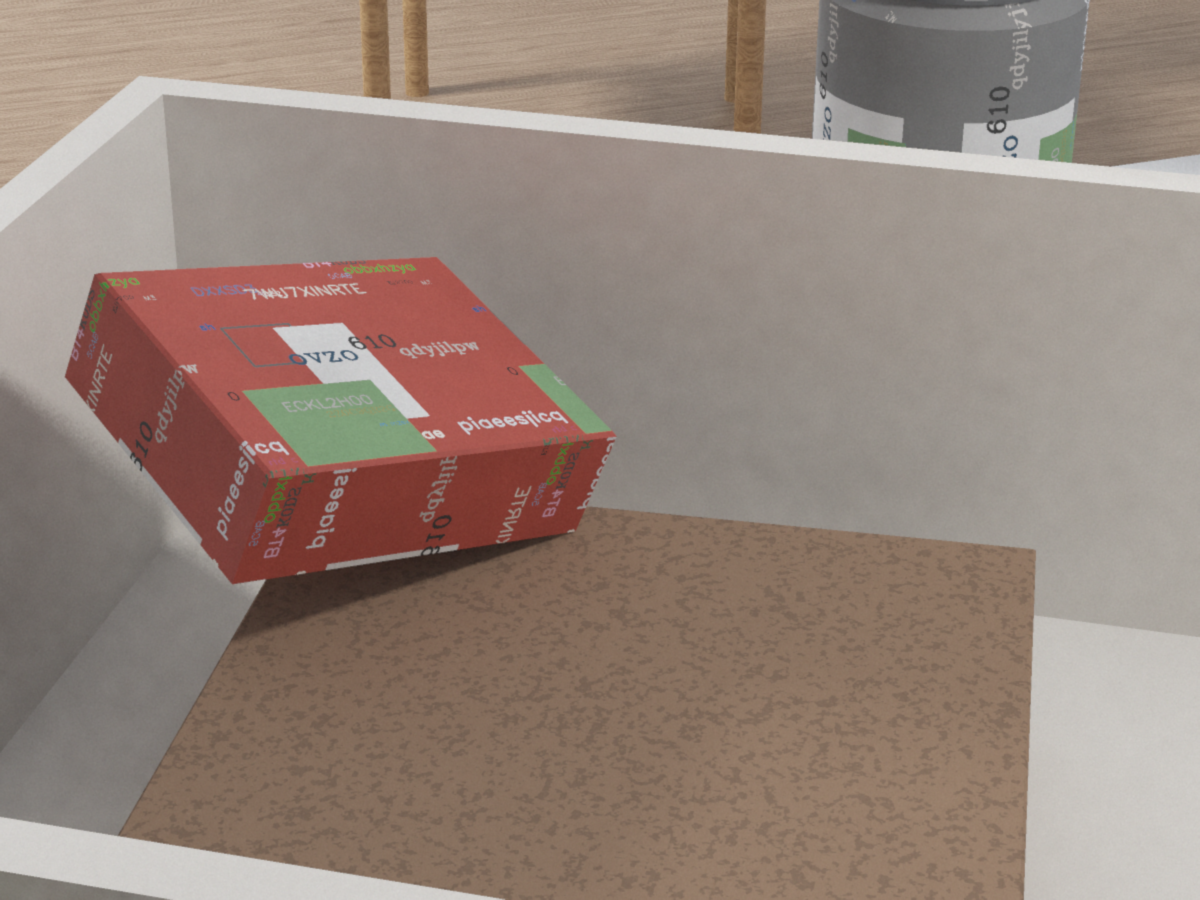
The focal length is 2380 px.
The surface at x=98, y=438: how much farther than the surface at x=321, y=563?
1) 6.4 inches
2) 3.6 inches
2)
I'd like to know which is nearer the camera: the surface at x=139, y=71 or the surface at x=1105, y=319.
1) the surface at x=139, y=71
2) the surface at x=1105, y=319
2)
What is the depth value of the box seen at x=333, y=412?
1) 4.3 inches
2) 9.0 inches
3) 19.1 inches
3)
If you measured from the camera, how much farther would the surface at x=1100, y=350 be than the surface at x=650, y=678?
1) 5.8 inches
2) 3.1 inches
2)
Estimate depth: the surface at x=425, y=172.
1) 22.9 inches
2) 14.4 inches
1)
